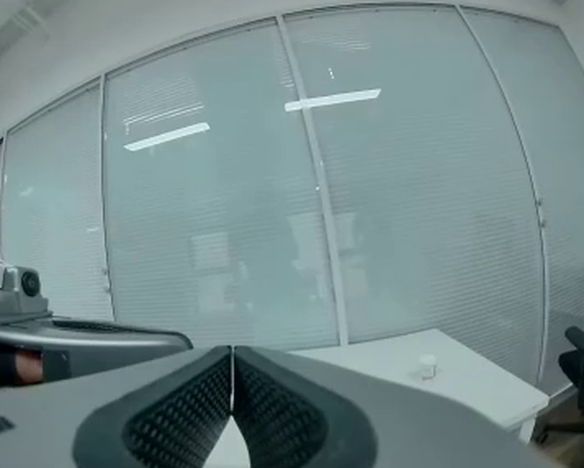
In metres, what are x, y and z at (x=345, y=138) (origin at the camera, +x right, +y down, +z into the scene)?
(0.237, -0.398, 1.016)

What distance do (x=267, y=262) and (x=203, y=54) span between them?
1.071 meters

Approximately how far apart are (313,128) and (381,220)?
46.9 centimetres

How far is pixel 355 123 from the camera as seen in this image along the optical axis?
3.343ft

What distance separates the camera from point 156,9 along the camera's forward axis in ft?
3.281

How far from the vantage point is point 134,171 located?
3.221 feet

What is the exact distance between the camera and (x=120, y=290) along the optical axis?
3.126 ft

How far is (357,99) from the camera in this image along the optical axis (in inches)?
40.32

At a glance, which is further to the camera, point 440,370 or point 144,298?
point 144,298

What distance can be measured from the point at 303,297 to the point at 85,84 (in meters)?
1.654

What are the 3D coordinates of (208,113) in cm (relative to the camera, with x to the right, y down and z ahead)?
(-36.3, -54.8, 100.2)

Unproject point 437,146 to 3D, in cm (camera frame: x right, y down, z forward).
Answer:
(65.0, -36.8, 101.6)

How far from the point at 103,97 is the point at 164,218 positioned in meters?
0.826

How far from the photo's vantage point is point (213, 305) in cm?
96.6

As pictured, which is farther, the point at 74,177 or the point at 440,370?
the point at 74,177

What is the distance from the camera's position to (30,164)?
0.966 m

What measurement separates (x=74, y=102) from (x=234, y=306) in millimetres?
1496

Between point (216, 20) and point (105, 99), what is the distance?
75.1cm

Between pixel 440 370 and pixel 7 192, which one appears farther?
pixel 7 192

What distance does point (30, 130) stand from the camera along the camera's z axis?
976 mm

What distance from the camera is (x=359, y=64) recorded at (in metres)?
1.032
